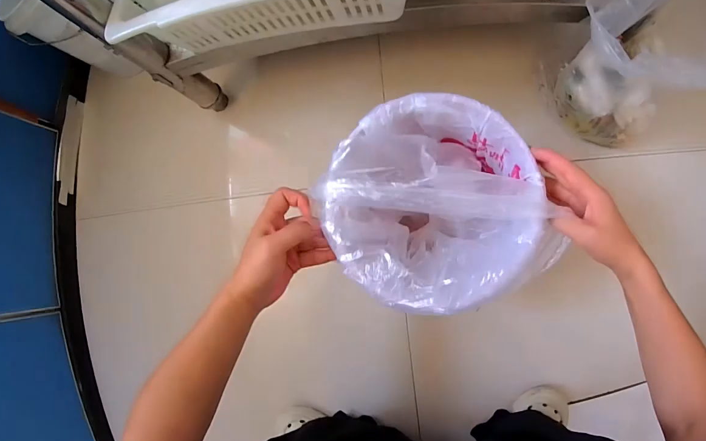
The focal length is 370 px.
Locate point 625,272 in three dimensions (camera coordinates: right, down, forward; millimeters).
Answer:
(252, 53, 279)

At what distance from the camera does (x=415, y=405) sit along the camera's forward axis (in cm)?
54.7

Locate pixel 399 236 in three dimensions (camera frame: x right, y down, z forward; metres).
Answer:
(0.048, 0.017, 0.385)

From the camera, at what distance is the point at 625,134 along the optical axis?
438mm

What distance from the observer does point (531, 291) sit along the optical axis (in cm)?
52.3

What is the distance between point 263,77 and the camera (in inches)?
24.73

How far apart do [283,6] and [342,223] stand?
23.2 cm

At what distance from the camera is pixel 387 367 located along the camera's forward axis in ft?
2.013

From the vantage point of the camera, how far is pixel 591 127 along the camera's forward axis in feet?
1.451

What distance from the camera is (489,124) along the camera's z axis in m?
0.343

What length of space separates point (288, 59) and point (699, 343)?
704 millimetres

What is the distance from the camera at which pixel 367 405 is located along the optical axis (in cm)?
57.2

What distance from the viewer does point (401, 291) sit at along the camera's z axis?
1.108 feet

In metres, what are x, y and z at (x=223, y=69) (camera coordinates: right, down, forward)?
(-0.239, -0.263, 0.601)
